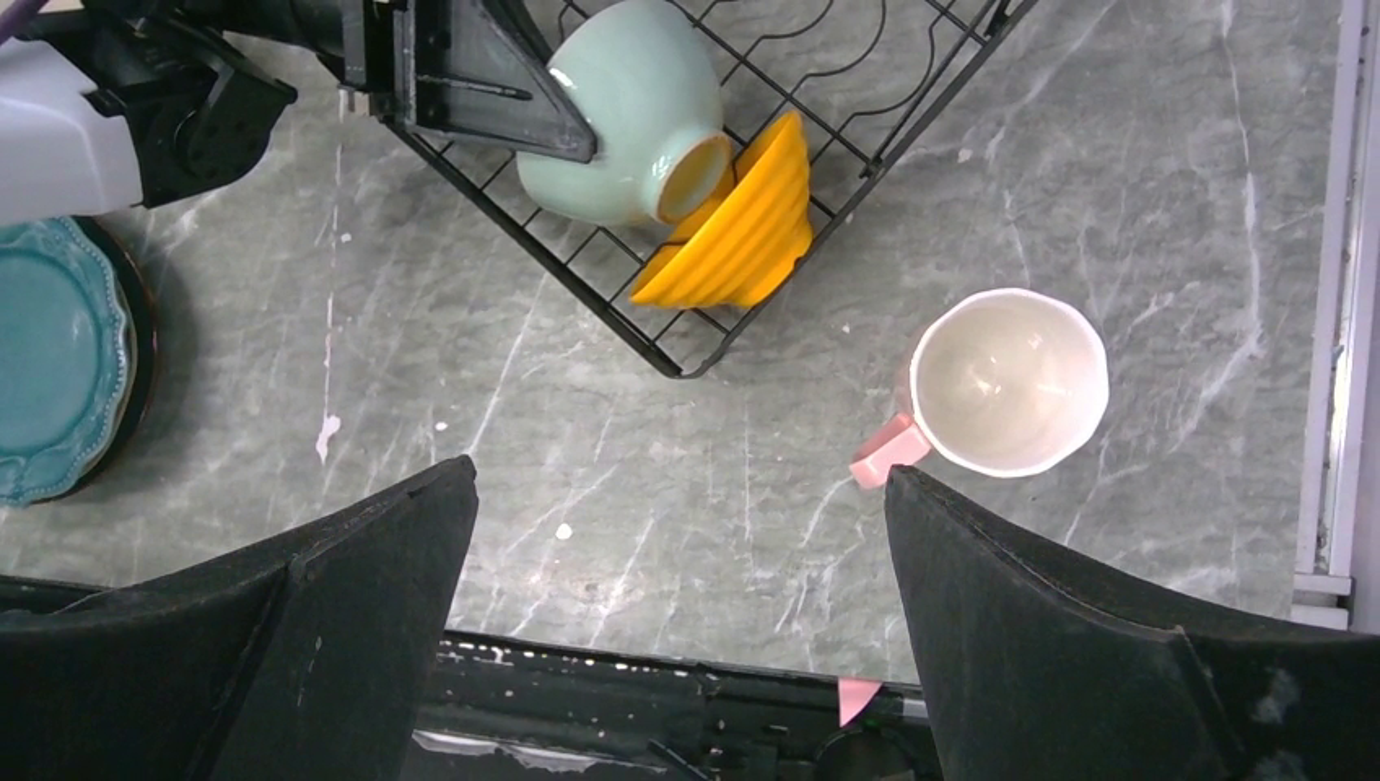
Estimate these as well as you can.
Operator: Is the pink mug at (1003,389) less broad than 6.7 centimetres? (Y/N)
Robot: N
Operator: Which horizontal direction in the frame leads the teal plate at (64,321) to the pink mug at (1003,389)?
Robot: right
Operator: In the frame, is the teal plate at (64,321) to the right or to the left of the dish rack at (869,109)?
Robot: left
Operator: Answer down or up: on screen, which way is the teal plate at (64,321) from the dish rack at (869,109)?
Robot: down
